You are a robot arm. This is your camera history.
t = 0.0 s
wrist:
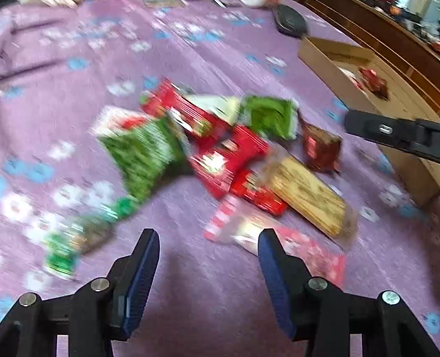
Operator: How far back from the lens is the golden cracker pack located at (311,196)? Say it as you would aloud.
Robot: seven inches
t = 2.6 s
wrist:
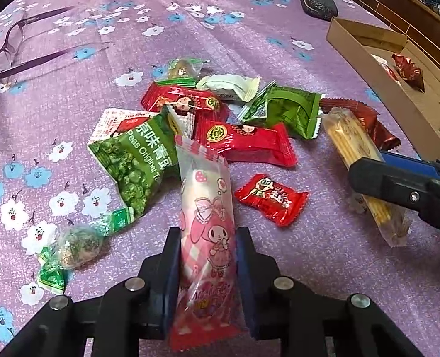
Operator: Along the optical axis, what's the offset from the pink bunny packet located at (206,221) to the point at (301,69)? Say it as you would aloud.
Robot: six inches
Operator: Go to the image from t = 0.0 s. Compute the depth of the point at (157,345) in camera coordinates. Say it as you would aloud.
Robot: four inches
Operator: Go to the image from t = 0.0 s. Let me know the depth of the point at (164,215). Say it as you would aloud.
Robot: six inches
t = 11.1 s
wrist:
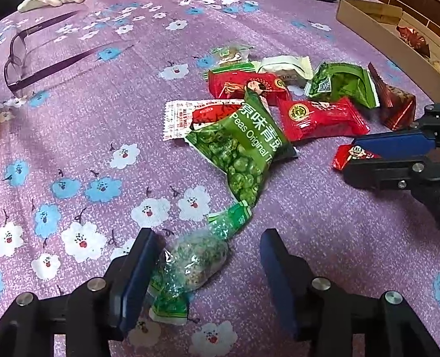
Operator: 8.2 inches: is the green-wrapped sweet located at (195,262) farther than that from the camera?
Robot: no
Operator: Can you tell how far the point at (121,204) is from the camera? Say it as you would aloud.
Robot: five inches
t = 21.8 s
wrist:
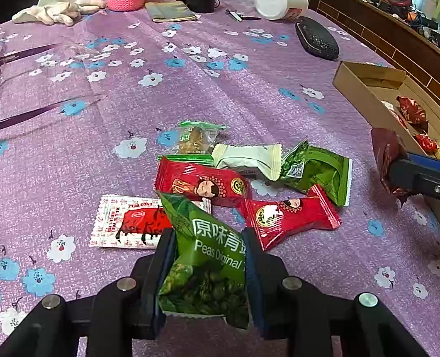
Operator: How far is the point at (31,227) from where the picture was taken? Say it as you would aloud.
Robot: five inches
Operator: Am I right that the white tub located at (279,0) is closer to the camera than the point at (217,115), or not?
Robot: no
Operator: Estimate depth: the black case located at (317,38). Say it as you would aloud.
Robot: fourteen inches
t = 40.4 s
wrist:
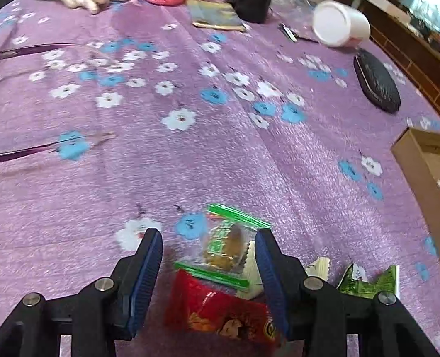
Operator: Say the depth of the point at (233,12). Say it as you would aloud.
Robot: fourteen inches
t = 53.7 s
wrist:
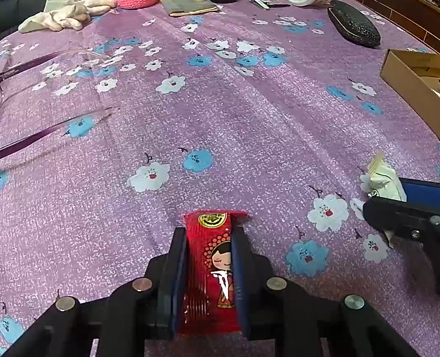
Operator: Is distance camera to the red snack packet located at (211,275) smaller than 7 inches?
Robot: yes
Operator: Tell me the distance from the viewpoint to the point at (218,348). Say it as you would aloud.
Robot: four inches
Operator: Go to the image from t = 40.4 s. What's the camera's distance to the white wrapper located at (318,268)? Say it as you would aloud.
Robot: five inches
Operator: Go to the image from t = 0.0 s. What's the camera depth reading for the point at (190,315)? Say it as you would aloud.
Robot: five inches
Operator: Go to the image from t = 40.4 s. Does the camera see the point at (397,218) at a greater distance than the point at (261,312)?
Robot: yes
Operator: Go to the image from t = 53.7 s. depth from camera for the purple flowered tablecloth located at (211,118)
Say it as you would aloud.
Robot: seven inches
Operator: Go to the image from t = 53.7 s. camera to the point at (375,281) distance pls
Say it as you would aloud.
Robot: five inches
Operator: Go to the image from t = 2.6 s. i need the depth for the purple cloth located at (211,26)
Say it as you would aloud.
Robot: eleven inches
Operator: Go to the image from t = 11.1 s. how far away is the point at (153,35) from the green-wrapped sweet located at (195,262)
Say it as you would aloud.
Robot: ten inches
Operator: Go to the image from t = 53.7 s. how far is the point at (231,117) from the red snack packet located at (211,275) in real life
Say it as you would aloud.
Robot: five inches
